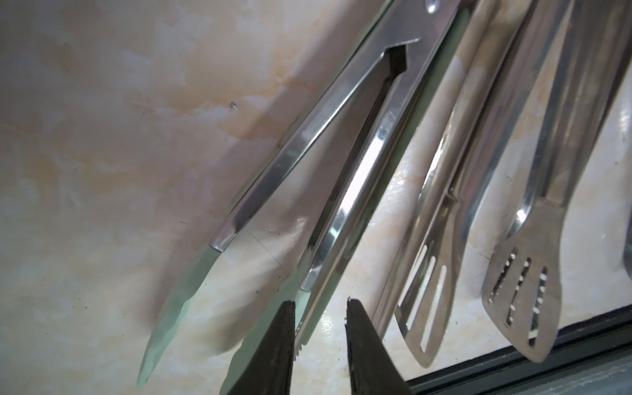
Question: How far from the camera would you say the spot at pixel (153, 225) is? (Unit: m) Return JSON.
Answer: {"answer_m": 0.115}

Question: How far from the camera would you say the spot at pixel (184, 102) is? (Unit: m) Return JSON.
Answer: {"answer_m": 0.096}

Question: How far from the camera would you say the spot at pixel (322, 297) is? (Unit: m) Return JSON.
Answer: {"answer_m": 0.137}

Question: How far from the camera would you say the spot at pixel (564, 86) is? (Unit: m) Return JSON.
Answer: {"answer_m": 0.107}

Question: How far from the camera would you say the spot at pixel (99, 90) is? (Unit: m) Return JSON.
Answer: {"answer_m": 0.091}

